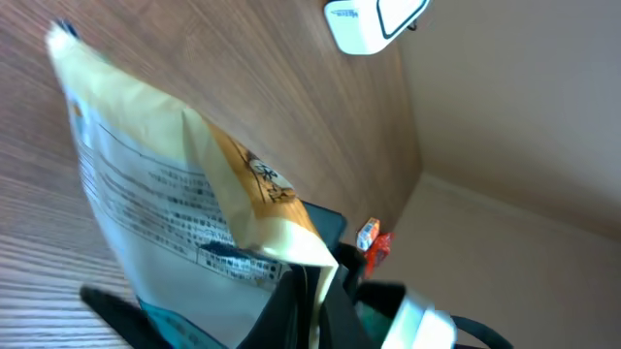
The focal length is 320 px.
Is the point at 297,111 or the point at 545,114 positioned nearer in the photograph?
the point at 297,111

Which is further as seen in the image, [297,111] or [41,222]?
[297,111]

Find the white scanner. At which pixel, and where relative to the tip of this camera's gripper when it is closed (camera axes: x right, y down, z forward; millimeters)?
(364, 23), offset (65, -216, 281)

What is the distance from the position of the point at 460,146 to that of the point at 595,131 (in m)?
0.27

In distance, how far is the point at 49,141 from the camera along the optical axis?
8.61 inches

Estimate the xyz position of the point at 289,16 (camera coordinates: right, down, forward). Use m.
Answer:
(-0.024, -0.179, 0.354)

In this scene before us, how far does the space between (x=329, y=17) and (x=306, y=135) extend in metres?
0.16

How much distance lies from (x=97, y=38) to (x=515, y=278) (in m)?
1.01

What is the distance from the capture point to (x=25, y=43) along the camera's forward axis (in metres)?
0.19

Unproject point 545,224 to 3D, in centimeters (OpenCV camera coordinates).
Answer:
(64.2, 13.5, 85.3)

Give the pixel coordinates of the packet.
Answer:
[146, 194]

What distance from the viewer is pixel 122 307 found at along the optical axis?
0.424 feet

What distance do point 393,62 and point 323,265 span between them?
590 millimetres

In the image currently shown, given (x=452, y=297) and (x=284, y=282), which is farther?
(x=452, y=297)

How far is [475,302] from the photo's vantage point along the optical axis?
0.86 meters

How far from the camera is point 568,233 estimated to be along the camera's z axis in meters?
0.83

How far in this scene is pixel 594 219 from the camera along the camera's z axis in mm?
754

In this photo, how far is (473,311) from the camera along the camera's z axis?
850mm

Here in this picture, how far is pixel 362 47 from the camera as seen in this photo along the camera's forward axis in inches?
16.21
